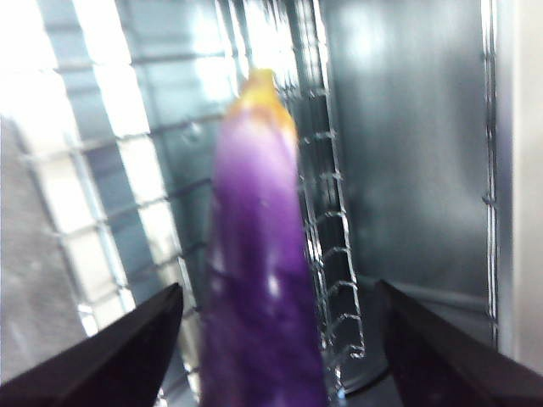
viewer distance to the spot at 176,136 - 21.8 centimeters
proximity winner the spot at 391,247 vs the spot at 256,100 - The spot at 256,100
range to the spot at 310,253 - 29.8 centimeters
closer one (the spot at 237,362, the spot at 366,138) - The spot at 237,362
